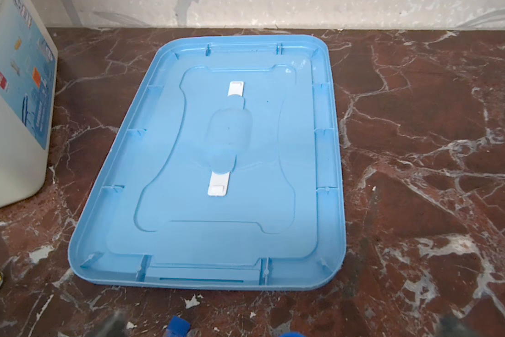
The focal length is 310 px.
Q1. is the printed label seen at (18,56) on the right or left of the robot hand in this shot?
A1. left

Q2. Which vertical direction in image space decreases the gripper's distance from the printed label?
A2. up

